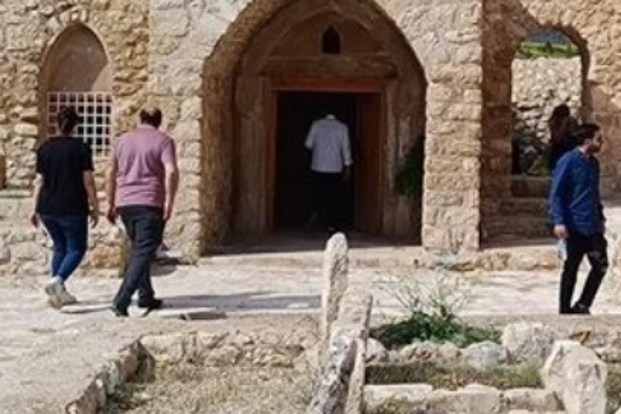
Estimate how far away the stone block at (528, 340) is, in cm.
761.3
